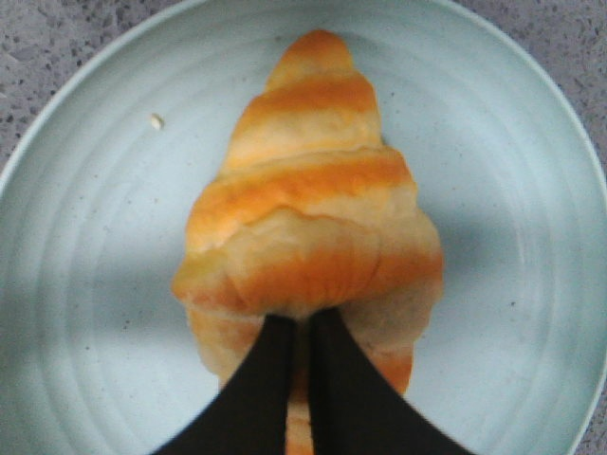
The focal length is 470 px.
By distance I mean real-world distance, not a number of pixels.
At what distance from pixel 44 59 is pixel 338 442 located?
130mm

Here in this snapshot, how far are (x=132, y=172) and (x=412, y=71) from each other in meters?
0.092

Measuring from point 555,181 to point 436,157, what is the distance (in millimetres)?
40

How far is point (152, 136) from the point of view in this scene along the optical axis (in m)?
0.136

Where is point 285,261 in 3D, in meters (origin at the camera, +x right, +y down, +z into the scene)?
(-0.004, 0.010, 0.109)

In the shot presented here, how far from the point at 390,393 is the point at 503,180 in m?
0.113

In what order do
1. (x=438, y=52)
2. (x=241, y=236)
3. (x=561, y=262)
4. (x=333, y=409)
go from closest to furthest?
(x=333, y=409) → (x=241, y=236) → (x=438, y=52) → (x=561, y=262)

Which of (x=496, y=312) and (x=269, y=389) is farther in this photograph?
(x=496, y=312)

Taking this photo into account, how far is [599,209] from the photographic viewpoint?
0.509ft

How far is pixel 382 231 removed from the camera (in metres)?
0.121

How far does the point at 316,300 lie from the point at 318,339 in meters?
0.015

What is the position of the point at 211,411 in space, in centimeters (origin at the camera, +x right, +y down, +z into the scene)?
(-1.3, 2.9, 7.1)

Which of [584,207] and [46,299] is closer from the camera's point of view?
[46,299]

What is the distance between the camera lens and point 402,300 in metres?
0.125

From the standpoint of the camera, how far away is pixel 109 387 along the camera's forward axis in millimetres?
144

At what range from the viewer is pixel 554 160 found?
15.6cm

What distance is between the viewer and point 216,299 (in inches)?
4.43

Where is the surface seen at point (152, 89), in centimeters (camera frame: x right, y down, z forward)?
(-4.1, -3.5, 13.0)

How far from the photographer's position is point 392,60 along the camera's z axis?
5.81 inches

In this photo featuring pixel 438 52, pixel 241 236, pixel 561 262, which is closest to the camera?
pixel 241 236

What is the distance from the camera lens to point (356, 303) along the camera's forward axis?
4.62 inches

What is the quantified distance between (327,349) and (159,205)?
0.247ft
